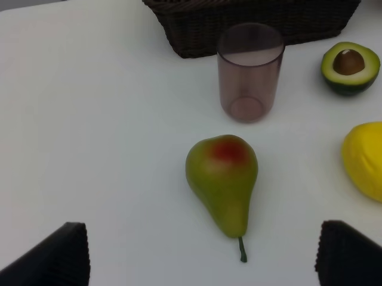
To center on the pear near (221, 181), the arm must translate right.
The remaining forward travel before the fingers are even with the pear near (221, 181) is 7.5 inches.
